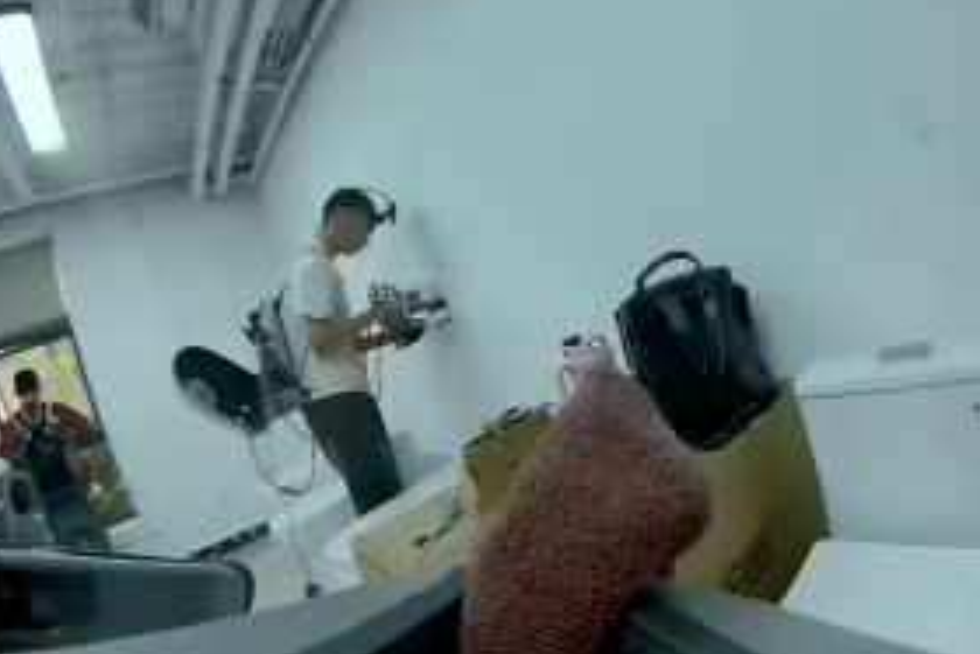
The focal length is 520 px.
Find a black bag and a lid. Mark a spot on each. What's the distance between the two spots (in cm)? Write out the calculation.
Black bag: pixel (687, 330), depth ≈ 96.5 cm
Lid: pixel (911, 361), depth ≈ 69.6 cm
Gap in the image plane ≈ 28.5 cm
Depth gap = 96.5 − 69.6 = 26.9 cm
Distance = √(gap in the image plane² + depth gap²) = √(28.5² + 26.9²) = 39.2 cm
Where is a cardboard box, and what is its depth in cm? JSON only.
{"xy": [764, 529], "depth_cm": 87.9}
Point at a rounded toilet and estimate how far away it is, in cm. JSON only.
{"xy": [922, 442], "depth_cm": 68.6}
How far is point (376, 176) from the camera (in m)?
2.21
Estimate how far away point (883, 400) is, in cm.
72.2
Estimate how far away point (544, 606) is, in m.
0.09
